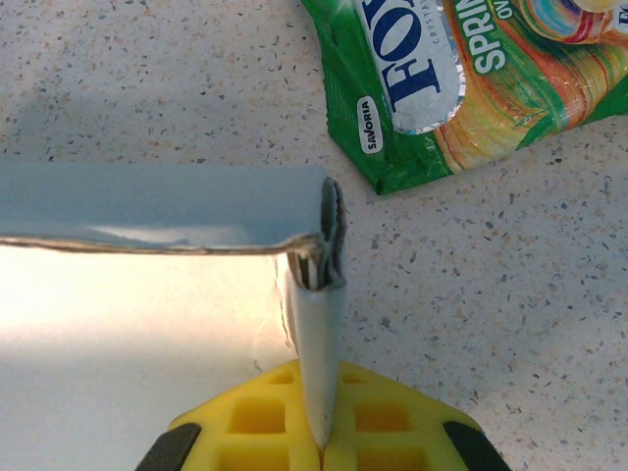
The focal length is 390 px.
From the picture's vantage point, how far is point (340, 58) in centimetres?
16.0

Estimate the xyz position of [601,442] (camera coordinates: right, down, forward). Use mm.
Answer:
(105, 74, 139)

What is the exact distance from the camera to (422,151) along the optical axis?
149 mm

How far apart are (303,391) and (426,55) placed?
0.430 feet

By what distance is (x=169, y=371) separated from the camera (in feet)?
0.465

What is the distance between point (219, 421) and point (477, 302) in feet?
0.385

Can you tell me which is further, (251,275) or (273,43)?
(273,43)

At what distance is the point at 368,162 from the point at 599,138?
0.102m

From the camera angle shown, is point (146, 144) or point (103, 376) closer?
point (103, 376)

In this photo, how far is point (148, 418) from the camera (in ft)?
0.461

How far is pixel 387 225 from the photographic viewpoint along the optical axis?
157 millimetres

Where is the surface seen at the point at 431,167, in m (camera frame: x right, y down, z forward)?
(0.045, -0.028, 0.150)

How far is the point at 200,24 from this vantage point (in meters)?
0.178

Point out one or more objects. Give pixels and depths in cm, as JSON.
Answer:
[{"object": "green snack bag", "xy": [461, 87], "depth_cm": 14.2}]

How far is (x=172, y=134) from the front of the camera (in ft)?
0.544

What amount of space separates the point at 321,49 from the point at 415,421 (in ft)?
0.495

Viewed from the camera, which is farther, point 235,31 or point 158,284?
point 235,31

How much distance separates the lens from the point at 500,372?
0.473 feet
